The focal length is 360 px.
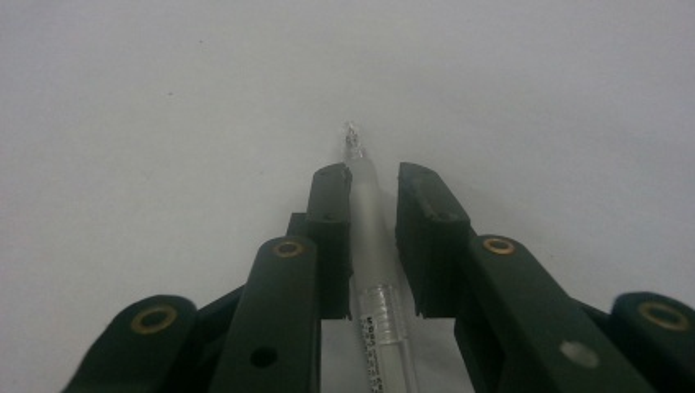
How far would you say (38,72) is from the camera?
0.14 m

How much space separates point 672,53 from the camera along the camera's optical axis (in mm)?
135

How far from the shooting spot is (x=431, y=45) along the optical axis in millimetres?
139

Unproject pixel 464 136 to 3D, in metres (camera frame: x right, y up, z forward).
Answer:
(0.040, 0.020, 0.122)

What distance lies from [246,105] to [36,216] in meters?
0.08

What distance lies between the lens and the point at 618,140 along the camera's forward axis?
0.12 metres

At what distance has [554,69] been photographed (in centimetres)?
13.3

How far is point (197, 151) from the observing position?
0.12 meters

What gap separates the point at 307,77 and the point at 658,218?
125 mm

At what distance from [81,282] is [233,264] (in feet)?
0.15

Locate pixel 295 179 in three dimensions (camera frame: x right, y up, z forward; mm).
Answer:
(-17, 6, 117)

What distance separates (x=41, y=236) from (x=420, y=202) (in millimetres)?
116

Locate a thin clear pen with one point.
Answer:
(366, 215)

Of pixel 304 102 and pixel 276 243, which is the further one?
pixel 304 102

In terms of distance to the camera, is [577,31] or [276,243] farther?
[577,31]

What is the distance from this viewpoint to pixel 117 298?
10.3cm

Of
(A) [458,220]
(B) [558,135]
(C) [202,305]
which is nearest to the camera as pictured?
(A) [458,220]

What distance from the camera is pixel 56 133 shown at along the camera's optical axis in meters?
0.12
